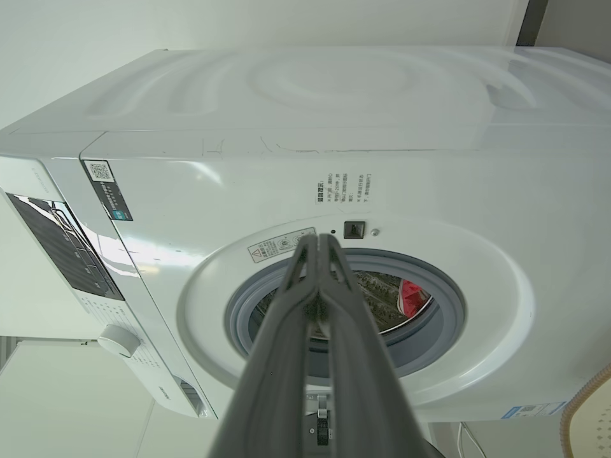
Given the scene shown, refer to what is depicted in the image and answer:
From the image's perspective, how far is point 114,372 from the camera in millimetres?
1245

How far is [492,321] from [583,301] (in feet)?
0.367

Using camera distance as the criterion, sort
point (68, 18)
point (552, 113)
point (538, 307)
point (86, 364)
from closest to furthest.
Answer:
point (552, 113) → point (538, 307) → point (68, 18) → point (86, 364)

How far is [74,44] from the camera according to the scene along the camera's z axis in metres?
0.738

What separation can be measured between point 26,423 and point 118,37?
133.7 centimetres

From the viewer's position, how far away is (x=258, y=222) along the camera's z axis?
311 mm

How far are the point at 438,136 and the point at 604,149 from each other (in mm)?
143

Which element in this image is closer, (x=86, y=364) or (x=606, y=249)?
(x=606, y=249)

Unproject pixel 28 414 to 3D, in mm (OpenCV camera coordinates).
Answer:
(-1020, 684, 1140)

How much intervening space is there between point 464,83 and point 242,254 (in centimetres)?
37.7

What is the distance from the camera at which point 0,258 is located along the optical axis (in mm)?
1094

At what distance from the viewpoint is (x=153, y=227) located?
0.319 metres

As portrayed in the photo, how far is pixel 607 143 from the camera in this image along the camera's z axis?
26.1 centimetres

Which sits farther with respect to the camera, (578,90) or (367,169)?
(578,90)

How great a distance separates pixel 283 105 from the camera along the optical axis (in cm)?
35.6

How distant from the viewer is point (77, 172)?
0.283 metres

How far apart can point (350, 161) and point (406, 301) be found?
1.302 feet

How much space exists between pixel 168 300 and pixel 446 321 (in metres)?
0.376

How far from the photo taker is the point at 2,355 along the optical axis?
1364mm

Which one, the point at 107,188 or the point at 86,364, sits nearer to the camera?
the point at 107,188

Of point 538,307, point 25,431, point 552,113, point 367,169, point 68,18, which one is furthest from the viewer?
point 25,431

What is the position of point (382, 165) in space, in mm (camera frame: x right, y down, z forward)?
(66, -55, 267)

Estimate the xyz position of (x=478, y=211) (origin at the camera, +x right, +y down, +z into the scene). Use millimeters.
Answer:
(165, -17, 294)
